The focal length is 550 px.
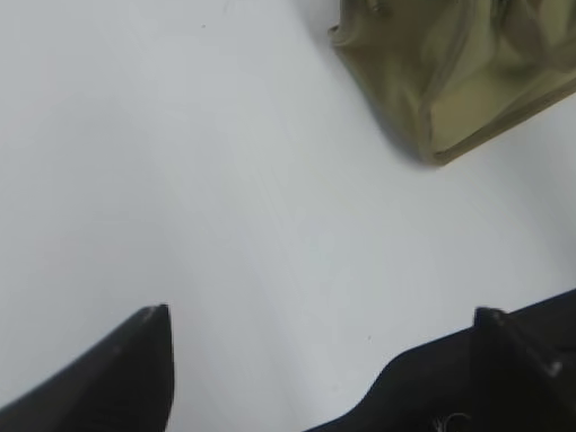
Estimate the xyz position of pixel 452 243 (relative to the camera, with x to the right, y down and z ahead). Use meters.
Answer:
(0.118, 0.020, 0.397)

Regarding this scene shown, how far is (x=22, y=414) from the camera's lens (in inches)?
3.14

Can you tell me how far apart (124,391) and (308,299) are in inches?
11.39

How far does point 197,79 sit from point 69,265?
16.7 centimetres

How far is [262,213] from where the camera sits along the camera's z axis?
15.70 inches

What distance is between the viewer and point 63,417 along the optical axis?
7.8 cm

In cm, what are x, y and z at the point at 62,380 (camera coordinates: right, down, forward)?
(-3.5, 2.5, 8.9)

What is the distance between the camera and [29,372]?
36.0cm

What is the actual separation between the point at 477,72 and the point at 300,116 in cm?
13.2

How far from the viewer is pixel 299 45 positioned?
1.466 feet

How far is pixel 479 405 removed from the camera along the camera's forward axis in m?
0.11

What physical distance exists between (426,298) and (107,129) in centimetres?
26.2

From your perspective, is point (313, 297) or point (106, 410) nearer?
point (106, 410)

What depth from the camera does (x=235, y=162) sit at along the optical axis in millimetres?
411

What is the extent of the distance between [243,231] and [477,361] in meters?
0.29

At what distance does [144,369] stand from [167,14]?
16.02 inches

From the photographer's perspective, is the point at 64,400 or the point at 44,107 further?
the point at 44,107

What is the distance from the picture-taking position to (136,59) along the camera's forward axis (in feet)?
1.44

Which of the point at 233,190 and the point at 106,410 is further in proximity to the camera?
the point at 233,190

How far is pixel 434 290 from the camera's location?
386 mm

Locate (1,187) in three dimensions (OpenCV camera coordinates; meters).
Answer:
(-0.200, -0.020, 0.401)
